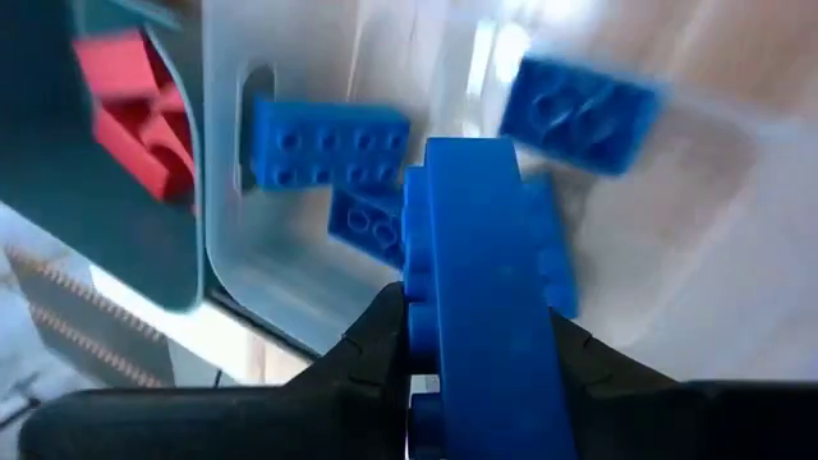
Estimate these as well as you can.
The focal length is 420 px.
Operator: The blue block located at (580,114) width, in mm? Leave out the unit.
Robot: 34
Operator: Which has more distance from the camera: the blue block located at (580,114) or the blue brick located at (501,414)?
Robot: blue block
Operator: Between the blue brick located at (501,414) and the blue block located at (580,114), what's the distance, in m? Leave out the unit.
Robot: 0.128
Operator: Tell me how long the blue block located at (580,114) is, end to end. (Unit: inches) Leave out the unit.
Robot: 2.0
